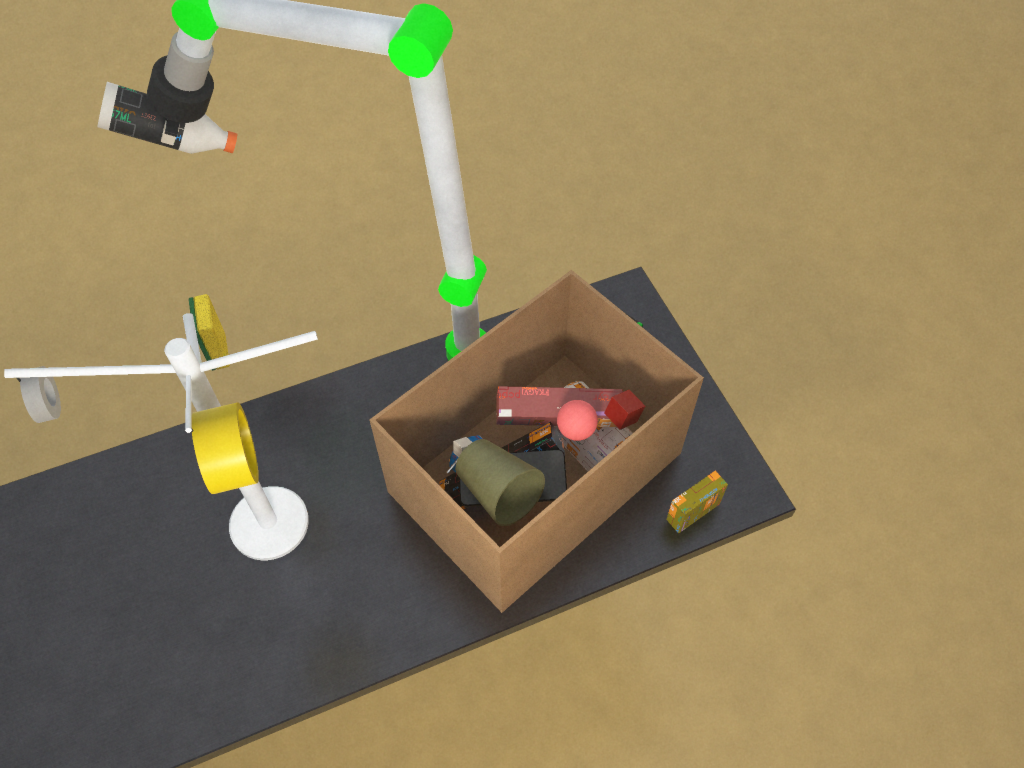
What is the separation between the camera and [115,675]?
132.6cm

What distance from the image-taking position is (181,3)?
1155 mm

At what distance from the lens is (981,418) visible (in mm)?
2389

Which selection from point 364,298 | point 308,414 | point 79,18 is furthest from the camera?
point 79,18

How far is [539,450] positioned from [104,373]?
0.580m

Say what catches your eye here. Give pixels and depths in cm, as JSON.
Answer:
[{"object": "bottle", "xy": [150, 123], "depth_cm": 133.8}, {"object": "box", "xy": [696, 501], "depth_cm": 138.9}]

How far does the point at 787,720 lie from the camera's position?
78.79 inches

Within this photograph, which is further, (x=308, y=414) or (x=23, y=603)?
(x=308, y=414)

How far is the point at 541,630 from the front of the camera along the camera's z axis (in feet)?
6.908

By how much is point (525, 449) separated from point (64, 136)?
226.2 centimetres

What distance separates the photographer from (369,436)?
1.527m

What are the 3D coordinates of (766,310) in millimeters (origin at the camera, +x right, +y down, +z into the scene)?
(681, -197, 2571)

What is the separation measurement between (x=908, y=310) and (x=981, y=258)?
30.1 centimetres

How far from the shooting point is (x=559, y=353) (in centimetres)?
158.2

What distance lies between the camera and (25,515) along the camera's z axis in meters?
1.456

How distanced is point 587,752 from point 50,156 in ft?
7.555

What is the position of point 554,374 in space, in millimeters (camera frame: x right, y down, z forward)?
(70, -16, 1586)

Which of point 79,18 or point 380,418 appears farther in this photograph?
point 79,18
